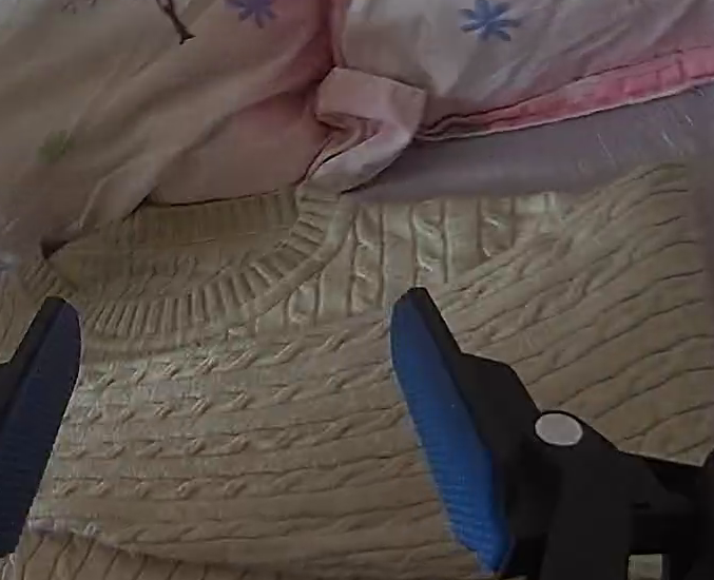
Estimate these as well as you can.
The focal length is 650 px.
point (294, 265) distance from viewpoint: 286 mm
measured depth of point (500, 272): 241 mm
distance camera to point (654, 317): 204 mm
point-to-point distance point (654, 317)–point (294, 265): 154 mm
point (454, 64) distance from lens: 270 mm
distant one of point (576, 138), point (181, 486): point (576, 138)
